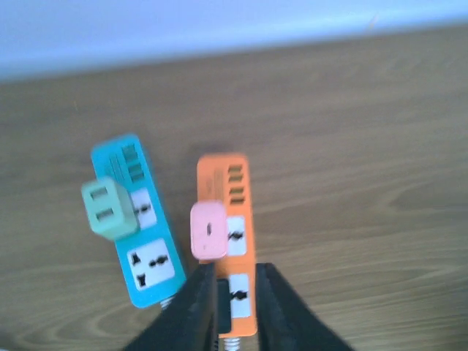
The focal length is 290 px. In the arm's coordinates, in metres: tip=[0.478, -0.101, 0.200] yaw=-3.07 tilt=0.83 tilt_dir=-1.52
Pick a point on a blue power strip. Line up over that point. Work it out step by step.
Blue power strip: pixel (151, 265)
Where the gripper would land: (230, 288)
Error right in the image ≈ -0.068 m
Error up in the image ≈ 0.020 m
Image right, in the arm's axes = (cos(yaw), sin(yaw)) = (cos(-3.07), sin(-3.07)) = (-0.997, -0.072)
Image up, in the arm's axes = (-sin(yaw), cos(yaw)) = (0.072, -0.997)
Move = error right × image right + error up × image up = -0.068 × (-0.997, -0.072) + 0.020 × (0.072, -0.997) = (0.069, -0.015) m
Target = tip + move = (0.478, -0.101) + (0.069, -0.015) = (0.547, -0.116) m
Distance to move = √(0.069² + (-0.015)²) = 0.071 m
Already lined up (within 0.02 m)? 0.071 ≥ 0.02, so no
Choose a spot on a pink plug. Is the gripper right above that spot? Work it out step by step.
Pink plug: pixel (208, 217)
Where the gripper would land: (230, 288)
Error right in the image ≈ -0.016 m
Error up in the image ≈ 0.050 m
Image right, in the arm's axes = (cos(yaw), sin(yaw)) = (cos(-3.07), sin(-3.07)) = (-0.997, -0.072)
Image up, in the arm's axes = (-sin(yaw), cos(yaw)) = (0.072, -0.997)
Move = error right × image right + error up × image up = -0.016 × (-0.997, -0.072) + 0.050 × (0.072, -0.997) = (0.020, -0.049) m
Target = tip + move = (0.478, -0.101) + (0.020, -0.049) = (0.498, -0.150) m
Distance to move = √(0.020² + (-0.049)²) = 0.053 m
Lined up (within 0.02 m)? 0.053 ≥ 0.02, so no
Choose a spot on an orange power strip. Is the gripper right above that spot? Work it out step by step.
Orange power strip: pixel (223, 175)
Where the gripper would land: (230, 288)
Error right in the image ≈ -0.007 m
Error up in the image ≈ 0.101 m
Image right, in the arm's axes = (cos(yaw), sin(yaw)) = (cos(-3.07), sin(-3.07)) = (-0.997, -0.072)
Image up, in the arm's axes = (-sin(yaw), cos(yaw)) = (0.072, -0.997)
Move = error right × image right + error up × image up = -0.007 × (-0.997, -0.072) + 0.101 × (0.072, -0.997) = (0.014, -0.100) m
Target = tip + move = (0.478, -0.101) + (0.014, -0.100) = (0.492, -0.201) m
Distance to move = √(0.014² + (-0.100)²) = 0.101 m
Lined up (within 0.02 m)? 0.101 ≥ 0.02, so no
